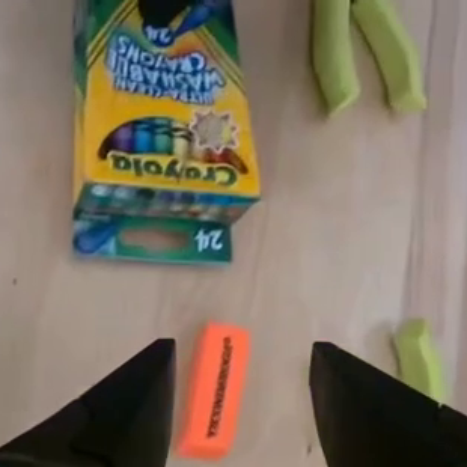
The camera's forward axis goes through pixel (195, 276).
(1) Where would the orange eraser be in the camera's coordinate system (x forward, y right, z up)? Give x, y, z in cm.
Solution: (21.1, 1.0, -4.0)
